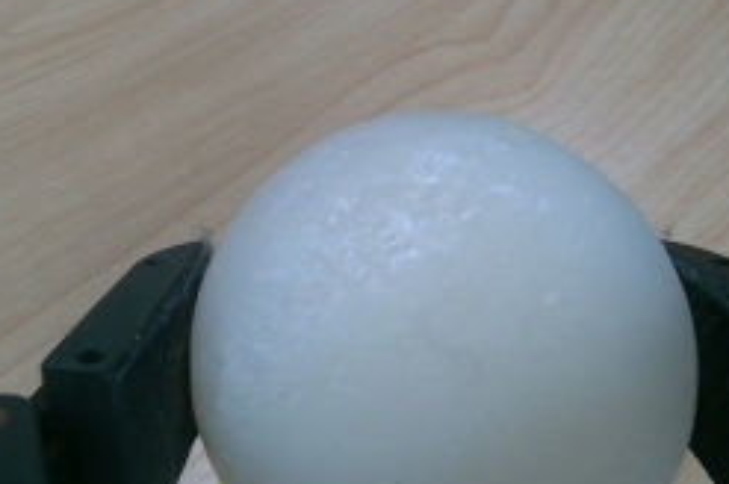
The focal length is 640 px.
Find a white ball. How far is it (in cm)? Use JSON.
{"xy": [444, 343], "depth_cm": 7.2}
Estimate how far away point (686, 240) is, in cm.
20.2
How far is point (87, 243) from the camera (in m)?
0.202
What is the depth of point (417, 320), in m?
0.072
